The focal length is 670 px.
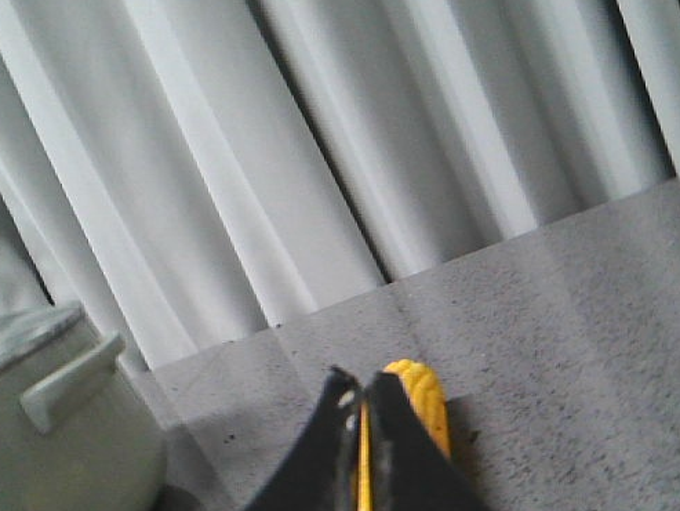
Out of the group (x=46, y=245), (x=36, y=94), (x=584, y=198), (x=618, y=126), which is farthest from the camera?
(x=46, y=245)

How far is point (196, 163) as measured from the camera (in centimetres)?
77.8

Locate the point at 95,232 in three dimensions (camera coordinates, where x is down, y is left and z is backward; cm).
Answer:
(-2.7, 28.6, -80.4)

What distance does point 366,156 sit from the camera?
69.2 centimetres

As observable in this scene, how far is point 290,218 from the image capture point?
726mm

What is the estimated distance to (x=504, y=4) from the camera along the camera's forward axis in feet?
2.14

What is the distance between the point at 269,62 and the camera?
702 mm

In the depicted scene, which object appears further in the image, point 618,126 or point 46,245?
point 46,245

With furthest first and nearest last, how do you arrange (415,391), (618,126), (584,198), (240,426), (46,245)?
(46,245)
(584,198)
(618,126)
(240,426)
(415,391)

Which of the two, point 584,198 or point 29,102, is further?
point 29,102

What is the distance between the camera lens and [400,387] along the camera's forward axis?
107 millimetres

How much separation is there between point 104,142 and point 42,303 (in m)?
0.25

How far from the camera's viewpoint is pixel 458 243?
727 mm

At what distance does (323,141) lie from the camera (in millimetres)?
727

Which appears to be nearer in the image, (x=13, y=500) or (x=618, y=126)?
(x=13, y=500)

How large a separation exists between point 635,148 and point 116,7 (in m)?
0.55

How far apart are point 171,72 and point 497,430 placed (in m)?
0.52

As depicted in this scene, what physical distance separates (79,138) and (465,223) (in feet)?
1.42

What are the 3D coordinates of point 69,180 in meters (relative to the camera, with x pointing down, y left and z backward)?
(-0.087, 0.310, -0.787)

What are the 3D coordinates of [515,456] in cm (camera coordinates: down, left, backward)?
(9.7, -8.5, -33.0)

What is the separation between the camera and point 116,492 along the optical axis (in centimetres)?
40.9

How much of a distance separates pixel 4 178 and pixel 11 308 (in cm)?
16.4

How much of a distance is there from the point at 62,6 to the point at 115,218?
23.6 centimetres
